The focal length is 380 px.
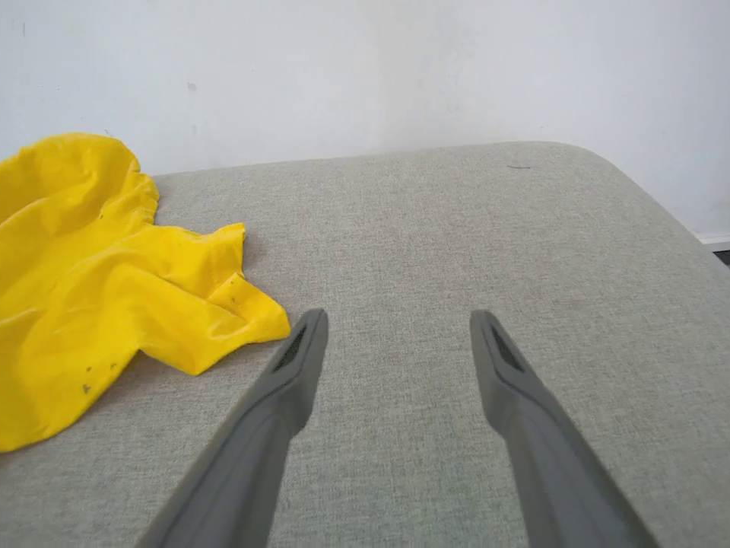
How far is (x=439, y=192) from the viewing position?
30.5 centimetres

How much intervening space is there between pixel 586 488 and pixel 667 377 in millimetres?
159

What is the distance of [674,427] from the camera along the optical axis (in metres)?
0.15

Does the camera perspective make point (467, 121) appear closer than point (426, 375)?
No

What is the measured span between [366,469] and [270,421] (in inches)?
3.78

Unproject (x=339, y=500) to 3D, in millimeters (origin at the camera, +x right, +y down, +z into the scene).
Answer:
(-10, 88, 147)

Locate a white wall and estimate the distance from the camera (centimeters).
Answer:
(372, 69), 43.7 centimeters

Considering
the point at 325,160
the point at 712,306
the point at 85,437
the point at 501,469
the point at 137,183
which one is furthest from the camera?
the point at 325,160

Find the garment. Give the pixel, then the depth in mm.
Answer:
(45,289), 239 mm

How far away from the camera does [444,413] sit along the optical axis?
167 mm

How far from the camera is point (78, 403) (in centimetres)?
17.9

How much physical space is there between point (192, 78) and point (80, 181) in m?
0.20

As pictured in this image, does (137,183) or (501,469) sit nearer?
(501,469)

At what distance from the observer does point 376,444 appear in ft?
0.52

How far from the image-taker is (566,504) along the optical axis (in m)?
0.06

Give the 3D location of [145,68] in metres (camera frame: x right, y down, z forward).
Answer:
(-0.247, -0.232, 0.435)

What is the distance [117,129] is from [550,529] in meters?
0.59

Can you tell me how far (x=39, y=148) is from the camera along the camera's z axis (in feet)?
1.01

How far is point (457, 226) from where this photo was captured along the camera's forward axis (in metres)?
0.27
